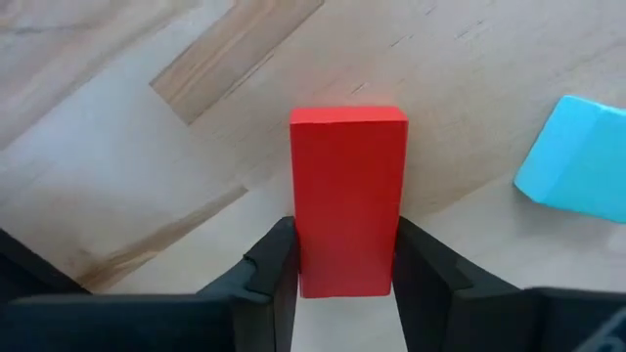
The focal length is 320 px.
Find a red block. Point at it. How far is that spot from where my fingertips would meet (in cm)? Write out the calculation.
Where the fingertips would meet: at (344, 234), depth ~ 11.0 cm
Red block: at (347, 197), depth ~ 8.5 cm
Ahead = object depth - fingertip depth = 8.5 - 11.0 = -2.5 cm
Right of the fingertips ~ -0.1 cm
Down from the fingertips ~ -1.4 cm
Straight-line distance = sqrt(ahead**2 + right**2 + down**2) = sqrt((-2.5)**2 + (-0.1)**2 + (-1.4)**2) = 2.9 cm
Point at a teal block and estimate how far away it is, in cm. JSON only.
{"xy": [577, 157], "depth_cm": 8.6}
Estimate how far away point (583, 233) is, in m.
0.112
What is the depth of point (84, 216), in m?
0.110
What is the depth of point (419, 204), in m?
0.108
